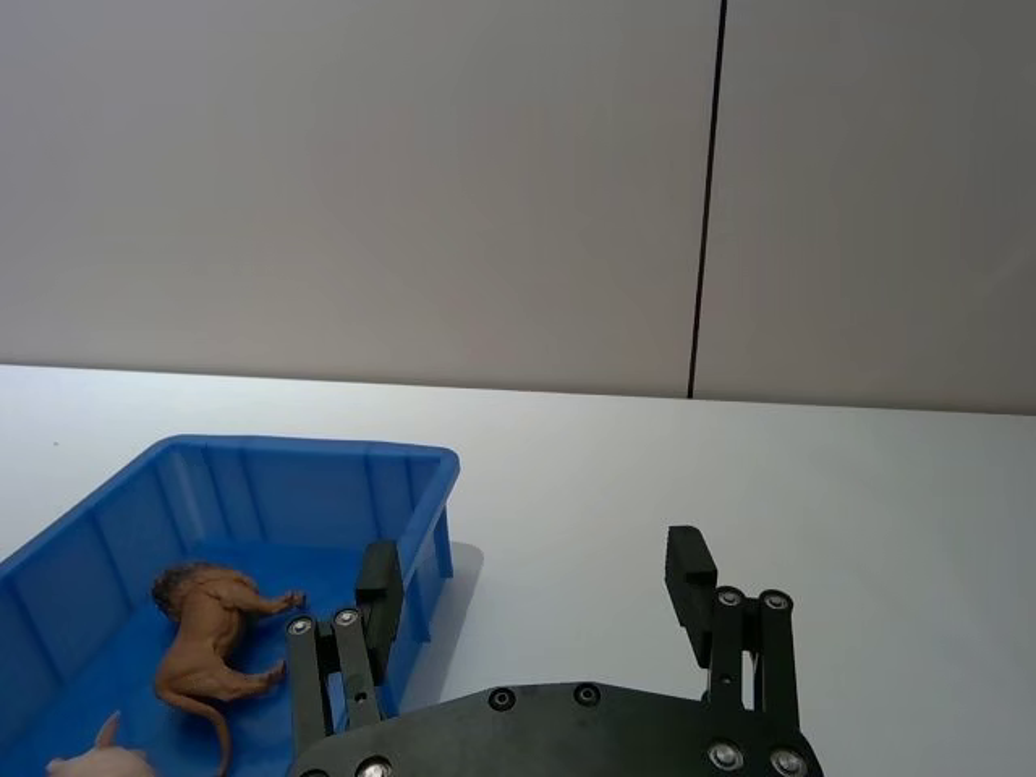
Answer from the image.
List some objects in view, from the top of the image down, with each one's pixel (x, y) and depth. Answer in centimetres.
- brown lion figurine: [212, 606], 29.6 cm
- blue plastic bin: [83, 640], 30.0 cm

